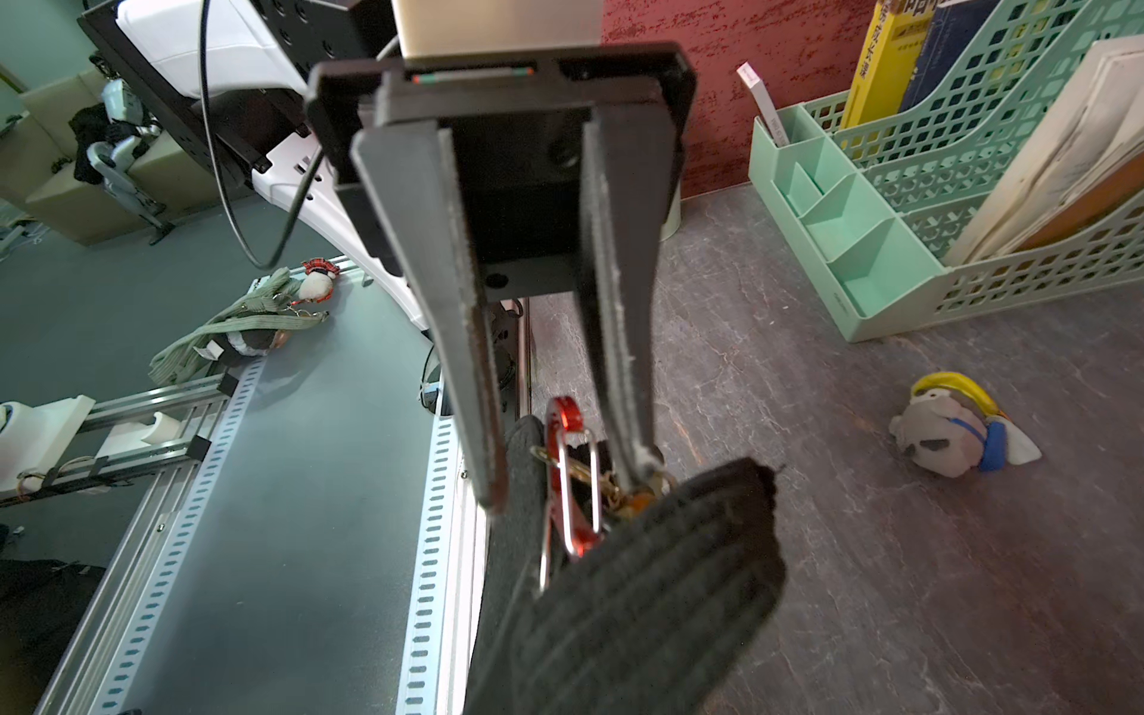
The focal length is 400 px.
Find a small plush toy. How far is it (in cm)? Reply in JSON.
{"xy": [955, 433], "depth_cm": 33.9}
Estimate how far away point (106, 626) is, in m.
0.492
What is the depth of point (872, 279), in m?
0.488
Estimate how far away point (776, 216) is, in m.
0.576
